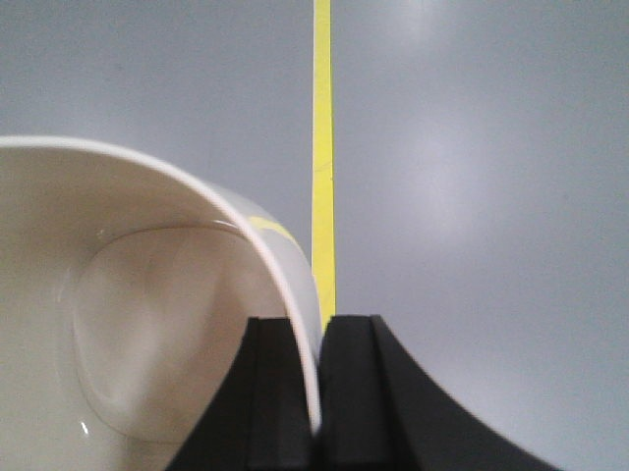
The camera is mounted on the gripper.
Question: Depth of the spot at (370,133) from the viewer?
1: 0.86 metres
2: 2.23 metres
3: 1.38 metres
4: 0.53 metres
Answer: 3

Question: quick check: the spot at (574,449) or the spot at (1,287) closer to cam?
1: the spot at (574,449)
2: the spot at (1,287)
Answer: 2

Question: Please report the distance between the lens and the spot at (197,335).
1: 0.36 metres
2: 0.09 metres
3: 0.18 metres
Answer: 3

